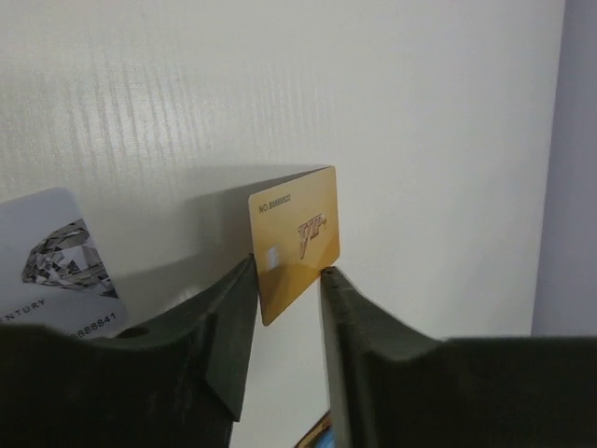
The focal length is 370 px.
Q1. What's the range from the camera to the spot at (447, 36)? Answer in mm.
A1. 271 mm

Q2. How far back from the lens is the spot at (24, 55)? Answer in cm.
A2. 10.2 cm

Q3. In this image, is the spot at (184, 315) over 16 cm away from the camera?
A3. no

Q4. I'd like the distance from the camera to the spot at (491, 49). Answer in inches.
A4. 13.1 in

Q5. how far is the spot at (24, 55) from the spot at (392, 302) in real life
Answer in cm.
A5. 24.4 cm

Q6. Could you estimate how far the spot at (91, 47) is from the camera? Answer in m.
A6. 0.113 m

